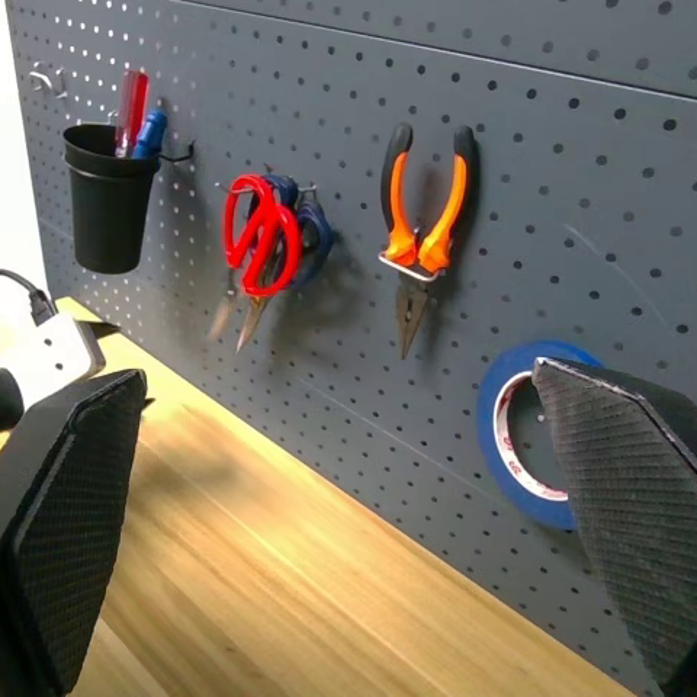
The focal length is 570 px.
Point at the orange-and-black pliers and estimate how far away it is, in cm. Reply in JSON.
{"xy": [418, 262], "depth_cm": 38.4}
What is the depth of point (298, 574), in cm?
48.8
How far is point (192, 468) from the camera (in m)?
0.57
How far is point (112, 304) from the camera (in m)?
0.74
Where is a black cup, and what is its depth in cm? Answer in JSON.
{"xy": [112, 188], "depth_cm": 47.9}
